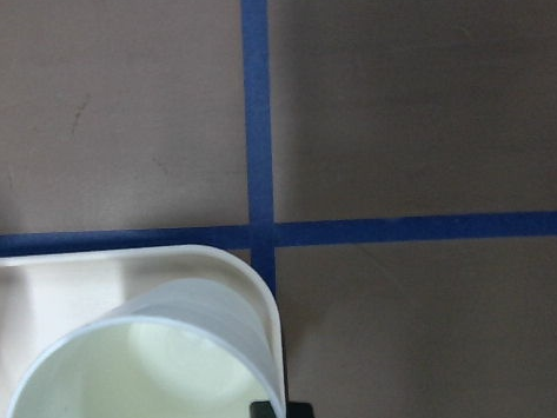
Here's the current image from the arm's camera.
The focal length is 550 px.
- Which is nearest the camera out of the pale green cup at x=144, y=407 and the surface at x=251, y=338?
- the surface at x=251, y=338
- What distance is the surface at x=220, y=252 from the camera at (centimetres)?
- 21.3 cm
- What's the camera's distance to the surface at x=492, y=151 (centimetres)?
- 22.0 cm
- Please tell me the depth of the surface at x=298, y=303 as seen from the camera. I need it in centimetres.
- 22.4 cm
- If I'm looking through this camera, how far away is the surface at x=84, y=319 (centimetres)?
- 21.9 cm
- Quick one: depth of the surface at x=239, y=274 (centimetres)?
- 21.5 cm
- Could you work out the distance between the pale green cup at x=144, y=407 and the surface at x=492, y=151 (centimetres)?
- 16.9 cm
- Tell me the distance from the camera to the surface at x=402, y=59. I need it in centimetres.
- 21.4 cm
